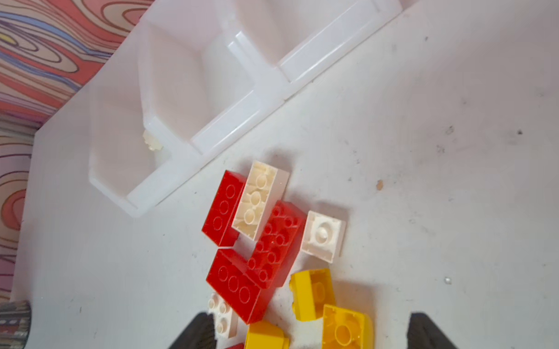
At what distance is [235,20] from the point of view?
257mm

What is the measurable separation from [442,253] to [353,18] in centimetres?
17.7

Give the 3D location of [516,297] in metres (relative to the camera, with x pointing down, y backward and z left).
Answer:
(0.069, -0.175, -0.141)

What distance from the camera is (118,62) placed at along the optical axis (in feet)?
1.32

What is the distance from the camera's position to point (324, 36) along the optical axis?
0.802ft

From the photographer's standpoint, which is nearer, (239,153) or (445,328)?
(445,328)

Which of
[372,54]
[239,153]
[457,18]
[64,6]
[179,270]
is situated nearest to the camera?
[457,18]

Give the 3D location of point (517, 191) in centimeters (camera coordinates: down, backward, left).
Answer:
(1.0, -18.2, -15.0)

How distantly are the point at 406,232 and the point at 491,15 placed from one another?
16.1cm

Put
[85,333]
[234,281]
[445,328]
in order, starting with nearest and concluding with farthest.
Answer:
1. [445,328]
2. [234,281]
3. [85,333]

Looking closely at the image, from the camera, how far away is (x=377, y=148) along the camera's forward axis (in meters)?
0.24

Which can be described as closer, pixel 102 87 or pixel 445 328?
pixel 445 328

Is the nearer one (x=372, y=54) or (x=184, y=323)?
(x=372, y=54)

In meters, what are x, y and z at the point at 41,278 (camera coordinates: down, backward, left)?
(0.173, -0.609, 0.427)

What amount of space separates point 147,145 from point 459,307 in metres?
0.41

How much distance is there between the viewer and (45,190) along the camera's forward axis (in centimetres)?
68.3

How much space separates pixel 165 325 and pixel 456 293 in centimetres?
31.1

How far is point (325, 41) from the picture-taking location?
24.6 cm

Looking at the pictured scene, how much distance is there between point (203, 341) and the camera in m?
0.09

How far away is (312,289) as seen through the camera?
0.752 feet

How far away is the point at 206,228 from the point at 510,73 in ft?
0.95

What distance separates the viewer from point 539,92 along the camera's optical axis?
182mm

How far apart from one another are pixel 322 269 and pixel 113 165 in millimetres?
289
